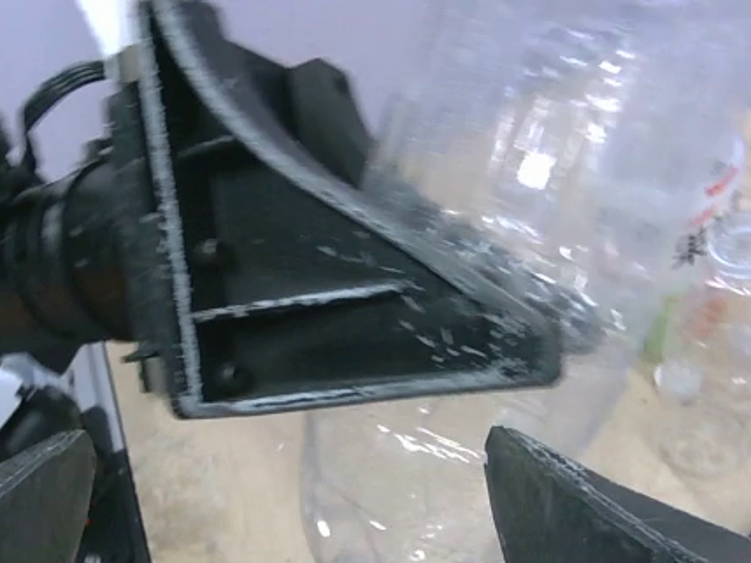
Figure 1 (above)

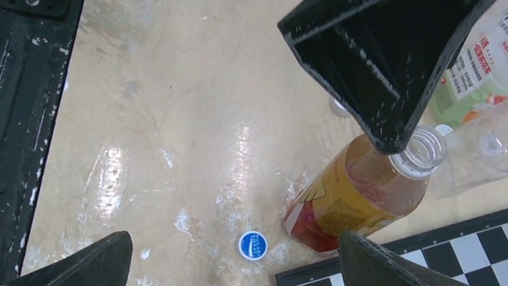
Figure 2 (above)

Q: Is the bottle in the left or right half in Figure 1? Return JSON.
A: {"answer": "right"}
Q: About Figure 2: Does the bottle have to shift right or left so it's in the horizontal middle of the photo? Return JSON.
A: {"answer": "left"}
